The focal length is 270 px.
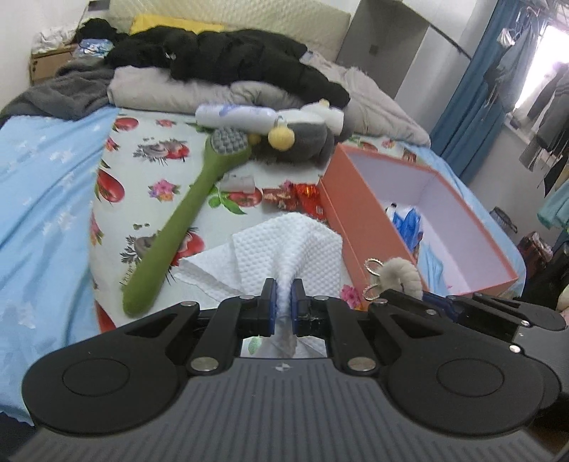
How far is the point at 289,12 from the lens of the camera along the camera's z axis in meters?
1.523

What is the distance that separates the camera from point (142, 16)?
115.9cm

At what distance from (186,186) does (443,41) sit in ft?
7.762

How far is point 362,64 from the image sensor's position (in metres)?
2.037

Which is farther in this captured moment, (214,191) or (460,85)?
(460,85)

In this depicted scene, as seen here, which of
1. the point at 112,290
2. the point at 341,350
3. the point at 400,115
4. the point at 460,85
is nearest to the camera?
the point at 341,350

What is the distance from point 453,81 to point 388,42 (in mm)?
753

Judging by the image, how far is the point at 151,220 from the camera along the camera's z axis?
0.376 m

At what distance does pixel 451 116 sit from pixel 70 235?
2935 millimetres

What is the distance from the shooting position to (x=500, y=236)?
0.748m

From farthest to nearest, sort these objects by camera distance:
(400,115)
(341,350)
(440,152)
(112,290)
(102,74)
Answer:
(440,152), (400,115), (102,74), (112,290), (341,350)

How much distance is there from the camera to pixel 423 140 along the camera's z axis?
1.101m

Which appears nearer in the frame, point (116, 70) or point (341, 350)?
point (341, 350)

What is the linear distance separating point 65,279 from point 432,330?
1.234ft

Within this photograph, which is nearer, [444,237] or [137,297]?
[137,297]

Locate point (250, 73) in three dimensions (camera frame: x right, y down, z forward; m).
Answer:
(-0.099, -0.443, 0.693)

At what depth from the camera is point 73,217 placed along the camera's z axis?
0.316 m

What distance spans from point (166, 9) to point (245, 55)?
1281 millimetres

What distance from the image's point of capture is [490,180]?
6.488 feet

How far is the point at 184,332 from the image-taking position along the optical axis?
7.8 centimetres

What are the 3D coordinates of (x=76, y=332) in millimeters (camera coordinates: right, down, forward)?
(-240, 126, 219)

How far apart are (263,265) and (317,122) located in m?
0.495

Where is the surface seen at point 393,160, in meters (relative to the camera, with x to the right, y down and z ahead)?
(0.239, -0.139, 0.538)
